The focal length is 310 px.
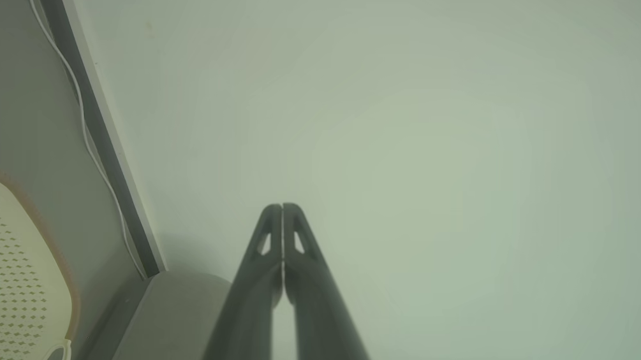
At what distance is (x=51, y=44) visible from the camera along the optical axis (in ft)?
1.849

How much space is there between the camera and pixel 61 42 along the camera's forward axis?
22.67 inches

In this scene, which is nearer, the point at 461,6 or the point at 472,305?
the point at 461,6

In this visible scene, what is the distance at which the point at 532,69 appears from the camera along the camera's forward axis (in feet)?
2.164

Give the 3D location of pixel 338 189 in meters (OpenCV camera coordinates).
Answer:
(0.047, 0.025, 0.777)

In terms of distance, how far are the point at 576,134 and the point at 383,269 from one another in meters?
0.559

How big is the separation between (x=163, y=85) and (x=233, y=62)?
163 mm

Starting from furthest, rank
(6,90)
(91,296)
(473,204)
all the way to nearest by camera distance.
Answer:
1. (473,204)
2. (91,296)
3. (6,90)

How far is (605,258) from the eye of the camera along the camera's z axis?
0.889 m

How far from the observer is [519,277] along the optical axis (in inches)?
36.32

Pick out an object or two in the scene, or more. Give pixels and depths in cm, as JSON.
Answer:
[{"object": "basket", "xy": [6, 246], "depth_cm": 36.4}]

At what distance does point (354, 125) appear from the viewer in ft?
2.295

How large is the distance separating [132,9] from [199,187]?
1.331 ft

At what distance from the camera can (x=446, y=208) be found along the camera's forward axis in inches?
31.91

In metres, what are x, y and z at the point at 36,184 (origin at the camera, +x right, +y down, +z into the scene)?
(-0.523, 0.007, 0.511)

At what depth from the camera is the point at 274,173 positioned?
2.464 feet

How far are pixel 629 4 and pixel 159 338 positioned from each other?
3.674 feet

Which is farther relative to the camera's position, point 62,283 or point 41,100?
point 41,100
